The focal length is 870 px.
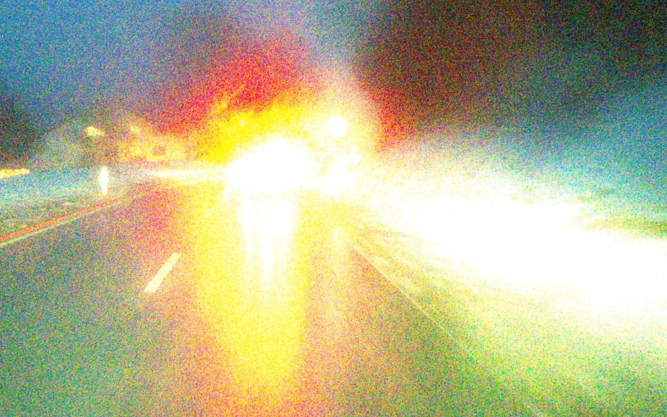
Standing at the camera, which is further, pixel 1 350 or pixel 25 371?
pixel 1 350

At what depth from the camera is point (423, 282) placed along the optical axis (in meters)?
10.7

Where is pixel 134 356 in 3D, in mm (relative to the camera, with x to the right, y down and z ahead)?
(-1533, 1090, 6718)

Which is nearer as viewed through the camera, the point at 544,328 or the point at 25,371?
the point at 25,371

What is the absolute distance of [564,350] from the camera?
23.0ft

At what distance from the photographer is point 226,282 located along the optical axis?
10.8 m

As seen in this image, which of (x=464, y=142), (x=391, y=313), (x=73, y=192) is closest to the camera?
(x=391, y=313)

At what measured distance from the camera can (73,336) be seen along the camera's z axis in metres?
7.46

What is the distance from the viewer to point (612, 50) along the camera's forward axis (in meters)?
16.3

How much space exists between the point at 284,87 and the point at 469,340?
23.8 meters

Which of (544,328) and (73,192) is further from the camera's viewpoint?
(73,192)

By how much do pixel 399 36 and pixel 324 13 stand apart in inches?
226

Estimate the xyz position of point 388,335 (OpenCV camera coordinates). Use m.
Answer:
(0.48, 1.06, 7.78)

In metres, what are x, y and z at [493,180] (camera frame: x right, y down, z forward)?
(2.97, -0.51, 16.53)

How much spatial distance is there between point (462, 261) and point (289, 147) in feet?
61.6

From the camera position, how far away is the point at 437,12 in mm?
29607

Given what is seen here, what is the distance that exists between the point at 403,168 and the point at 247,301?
65.7 feet

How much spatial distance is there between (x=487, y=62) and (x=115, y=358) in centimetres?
2390

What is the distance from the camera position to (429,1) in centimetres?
3246

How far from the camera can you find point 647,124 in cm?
1243

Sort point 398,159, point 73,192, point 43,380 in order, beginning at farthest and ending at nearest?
point 398,159 → point 73,192 → point 43,380

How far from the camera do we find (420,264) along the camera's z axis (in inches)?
464

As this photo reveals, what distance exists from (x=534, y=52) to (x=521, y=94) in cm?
104
